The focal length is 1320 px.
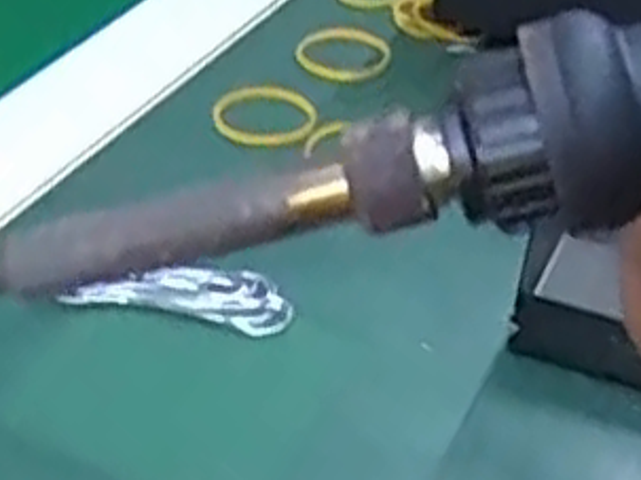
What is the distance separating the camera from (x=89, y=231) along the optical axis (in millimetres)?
155

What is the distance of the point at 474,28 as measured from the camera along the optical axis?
457 millimetres

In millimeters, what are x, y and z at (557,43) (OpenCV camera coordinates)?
(24, -20, 135)

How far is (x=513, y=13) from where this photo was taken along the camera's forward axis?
1.481 feet

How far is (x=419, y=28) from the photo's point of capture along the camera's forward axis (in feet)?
1.494

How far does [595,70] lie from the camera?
0.440 feet

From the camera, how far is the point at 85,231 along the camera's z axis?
0.155m

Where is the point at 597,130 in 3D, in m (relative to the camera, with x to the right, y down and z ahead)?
(0.028, -0.011, 0.134)

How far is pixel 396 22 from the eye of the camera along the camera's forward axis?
46.2 cm

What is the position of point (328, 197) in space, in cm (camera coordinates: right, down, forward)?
(0.1, -0.5, 14.5)

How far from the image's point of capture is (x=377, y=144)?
0.470 feet

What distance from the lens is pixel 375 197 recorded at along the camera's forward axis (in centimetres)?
14.5
